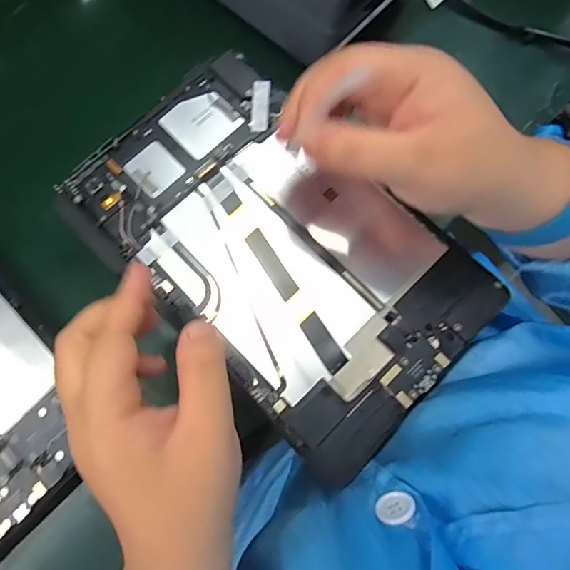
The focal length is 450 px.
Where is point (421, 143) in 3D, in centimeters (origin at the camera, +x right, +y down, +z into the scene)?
(5.6, -5.9, 18.8)

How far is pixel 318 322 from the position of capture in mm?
262

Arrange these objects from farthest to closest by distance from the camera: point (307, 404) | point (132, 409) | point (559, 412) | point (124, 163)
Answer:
point (124, 163)
point (307, 404)
point (559, 412)
point (132, 409)

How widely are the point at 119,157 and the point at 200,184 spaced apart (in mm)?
56

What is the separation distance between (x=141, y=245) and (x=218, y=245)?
46mm

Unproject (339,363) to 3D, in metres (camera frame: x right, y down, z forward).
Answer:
(0.029, 0.043, 0.257)

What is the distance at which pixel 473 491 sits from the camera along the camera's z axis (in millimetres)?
214

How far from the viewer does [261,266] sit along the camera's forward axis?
10.58 inches

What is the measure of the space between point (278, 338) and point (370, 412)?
0.06m

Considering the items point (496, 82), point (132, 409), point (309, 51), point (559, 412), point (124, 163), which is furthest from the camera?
point (496, 82)

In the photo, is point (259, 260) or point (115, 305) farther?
point (259, 260)

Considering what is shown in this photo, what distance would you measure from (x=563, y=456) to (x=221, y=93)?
0.888 ft

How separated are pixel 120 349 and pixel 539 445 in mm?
186

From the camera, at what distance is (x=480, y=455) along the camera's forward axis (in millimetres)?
224

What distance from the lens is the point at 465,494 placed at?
216mm

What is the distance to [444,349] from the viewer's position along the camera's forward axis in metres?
0.26

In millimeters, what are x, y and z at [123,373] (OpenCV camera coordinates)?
(-67, 36, 184)

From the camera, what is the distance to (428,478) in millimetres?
235

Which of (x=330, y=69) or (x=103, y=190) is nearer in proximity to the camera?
(x=330, y=69)

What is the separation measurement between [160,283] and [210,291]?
29mm

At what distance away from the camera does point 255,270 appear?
268mm

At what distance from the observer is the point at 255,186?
0.28 m

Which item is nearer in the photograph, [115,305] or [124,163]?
[115,305]
